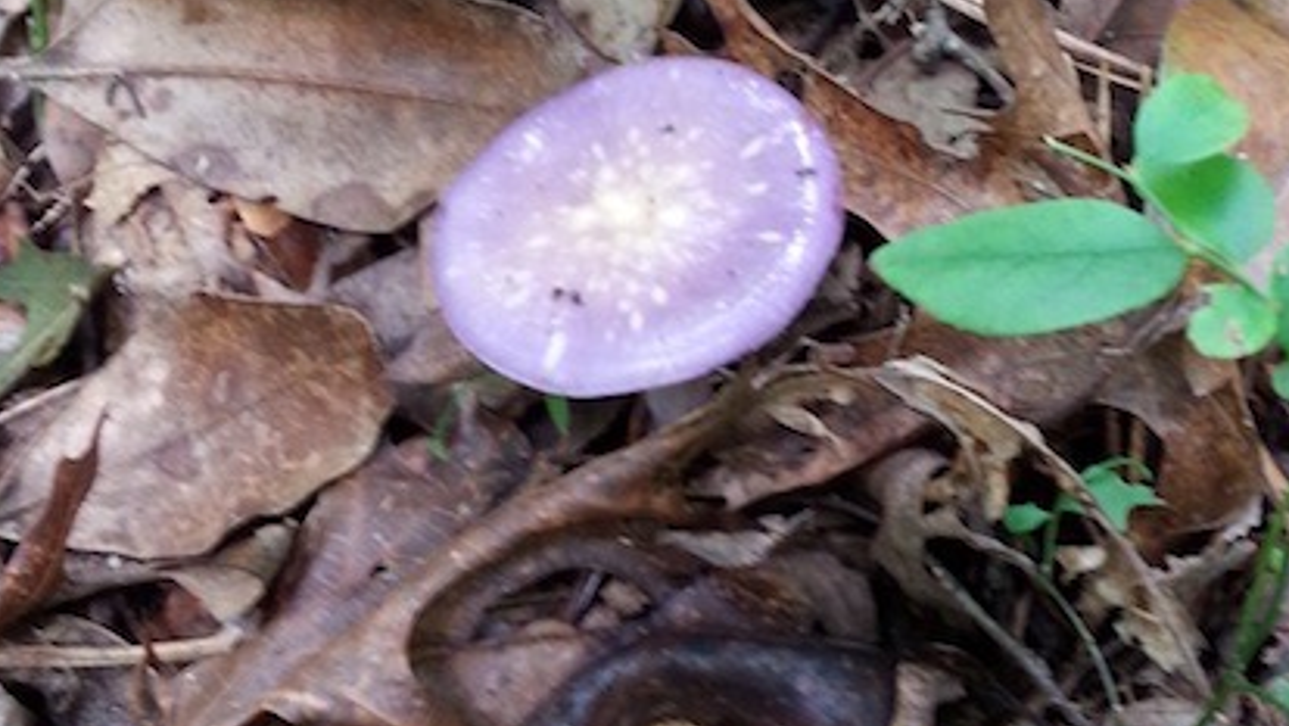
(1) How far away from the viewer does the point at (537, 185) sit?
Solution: About 0.334 m
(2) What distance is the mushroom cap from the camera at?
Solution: About 0.326 m
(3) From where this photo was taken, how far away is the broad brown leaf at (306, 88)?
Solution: About 0.357 m
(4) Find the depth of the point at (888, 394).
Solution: About 0.315 m
